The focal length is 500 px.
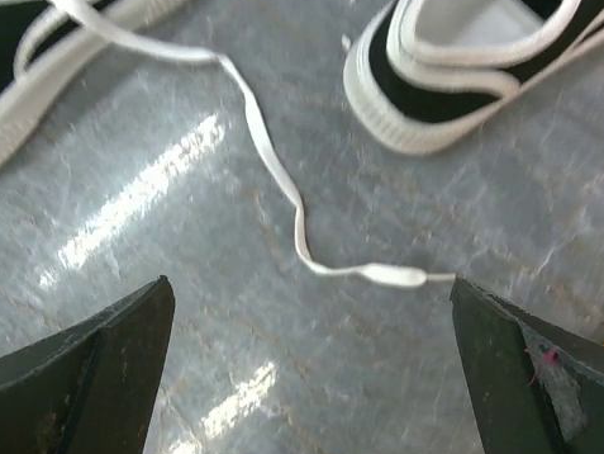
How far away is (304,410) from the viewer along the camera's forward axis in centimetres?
28.5

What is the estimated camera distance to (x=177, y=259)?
0.952 feet

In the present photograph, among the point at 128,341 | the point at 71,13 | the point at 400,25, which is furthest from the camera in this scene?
the point at 71,13

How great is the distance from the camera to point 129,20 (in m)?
0.27

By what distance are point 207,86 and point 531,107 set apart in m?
0.19

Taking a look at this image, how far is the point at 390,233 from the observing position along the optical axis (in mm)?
283

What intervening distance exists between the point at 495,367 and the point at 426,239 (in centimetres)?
17.2

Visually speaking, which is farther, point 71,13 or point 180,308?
point 180,308

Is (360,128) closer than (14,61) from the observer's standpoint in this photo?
No

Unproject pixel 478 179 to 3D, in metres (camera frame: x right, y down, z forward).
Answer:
(0.101, -0.027, 0.280)

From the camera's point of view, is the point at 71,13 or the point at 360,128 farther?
the point at 360,128

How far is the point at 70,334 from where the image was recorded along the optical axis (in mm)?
104

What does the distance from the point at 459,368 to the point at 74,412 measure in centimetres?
23.4

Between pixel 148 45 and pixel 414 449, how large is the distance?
11.00 inches

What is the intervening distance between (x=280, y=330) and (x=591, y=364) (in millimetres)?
216

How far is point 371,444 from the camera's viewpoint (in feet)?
0.93

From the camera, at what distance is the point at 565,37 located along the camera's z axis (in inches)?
8.87

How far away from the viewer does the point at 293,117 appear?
287mm

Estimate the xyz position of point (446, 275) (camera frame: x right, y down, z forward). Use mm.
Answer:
(83, 28, 281)

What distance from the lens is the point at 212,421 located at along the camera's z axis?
0.29 metres

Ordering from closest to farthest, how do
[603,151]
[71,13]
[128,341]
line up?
[128,341]
[71,13]
[603,151]

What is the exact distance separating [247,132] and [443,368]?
176 mm

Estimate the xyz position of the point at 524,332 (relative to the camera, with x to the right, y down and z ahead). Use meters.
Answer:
(0.046, 0.022, 0.100)
